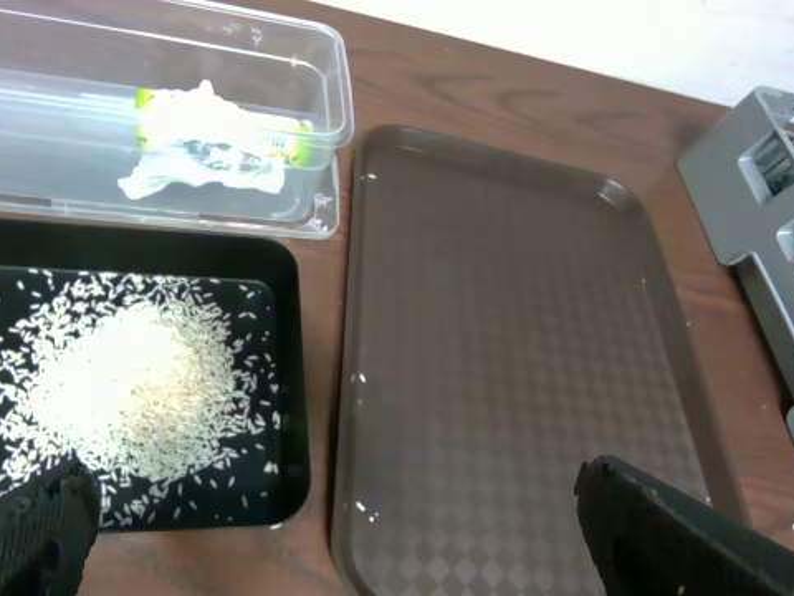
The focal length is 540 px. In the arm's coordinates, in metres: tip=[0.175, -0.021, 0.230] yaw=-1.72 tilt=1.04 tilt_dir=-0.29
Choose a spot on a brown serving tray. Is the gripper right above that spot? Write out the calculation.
Brown serving tray: at (521, 373)
Where the gripper would land: (221, 590)
Offset right in the picture ~ 0.209 m
Offset up in the picture ~ 0.153 m
Picture right, in the arm's axes = (cos(yaw), sin(yaw)) = (cos(-1.72), sin(-1.72)) = (-0.149, -0.989)
Picture up, in the arm's axes = (-sin(yaw), cos(yaw)) = (0.989, -0.149)
Move = offset right * picture right + offset up * picture up = 0.209 * (-0.149, -0.989) + 0.153 * (0.989, -0.149) = (0.120, -0.229) m
New position = tip + move = (0.175, -0.021) + (0.120, -0.229) = (0.295, -0.250) m
Length of the move = sqrt(0.120**2 + (-0.229)**2) = 0.259 m
Lined up (within 0.02 m)? 0.259 >= 0.02, so no
